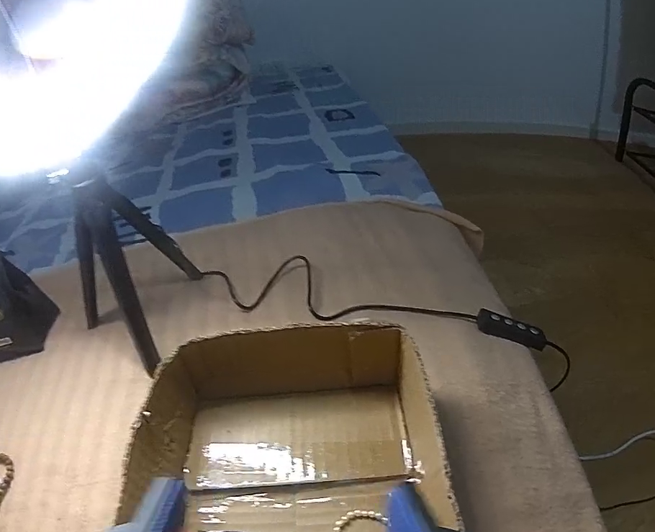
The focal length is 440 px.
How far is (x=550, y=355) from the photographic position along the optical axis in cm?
75.4

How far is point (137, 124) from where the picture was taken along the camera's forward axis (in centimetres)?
99.7

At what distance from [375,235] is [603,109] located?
1.77 meters

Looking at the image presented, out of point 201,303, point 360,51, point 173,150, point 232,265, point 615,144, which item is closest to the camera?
point 201,303

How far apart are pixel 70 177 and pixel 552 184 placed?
138.0cm

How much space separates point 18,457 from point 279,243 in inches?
13.66

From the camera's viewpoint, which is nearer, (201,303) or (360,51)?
(201,303)

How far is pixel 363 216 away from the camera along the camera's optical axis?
527mm

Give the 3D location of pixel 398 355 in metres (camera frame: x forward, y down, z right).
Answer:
(0.298, 0.060, 0.049)

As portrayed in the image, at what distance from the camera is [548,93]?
1.59 meters

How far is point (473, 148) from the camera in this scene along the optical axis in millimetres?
1540

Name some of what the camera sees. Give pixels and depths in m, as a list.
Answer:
- open cardboard box [414,389]: 0.267 m

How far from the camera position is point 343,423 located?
0.959ft

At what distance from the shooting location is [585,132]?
65.98 inches

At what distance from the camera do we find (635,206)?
1202 mm

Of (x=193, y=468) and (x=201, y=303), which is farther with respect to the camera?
(x=201, y=303)

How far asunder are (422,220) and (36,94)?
41.6 cm

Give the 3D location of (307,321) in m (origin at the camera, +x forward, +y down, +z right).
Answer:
(0.391, 0.049, -0.018)
